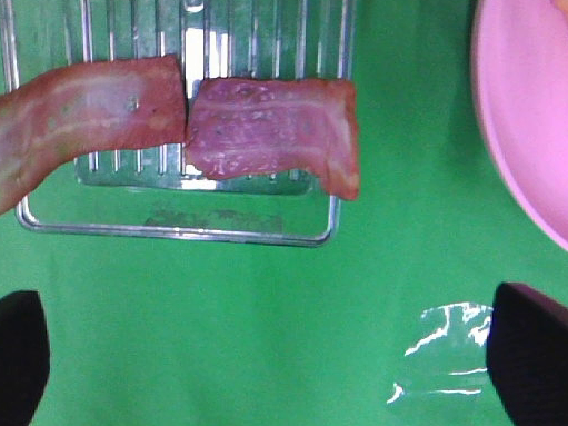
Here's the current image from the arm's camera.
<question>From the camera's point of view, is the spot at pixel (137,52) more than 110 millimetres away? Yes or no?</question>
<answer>yes</answer>
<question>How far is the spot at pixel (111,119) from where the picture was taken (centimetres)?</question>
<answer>25.6 centimetres, roughly.</answer>
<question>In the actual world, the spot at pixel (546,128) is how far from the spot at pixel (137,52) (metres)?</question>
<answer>About 0.194 metres.</answer>
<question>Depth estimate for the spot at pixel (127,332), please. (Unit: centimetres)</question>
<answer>About 29.8 centimetres from the camera.</answer>
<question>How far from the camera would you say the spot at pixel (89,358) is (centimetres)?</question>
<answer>30.3 centimetres from the camera.</answer>
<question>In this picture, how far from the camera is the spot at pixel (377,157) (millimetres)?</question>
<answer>Roughly 270 millimetres from the viewpoint.</answer>
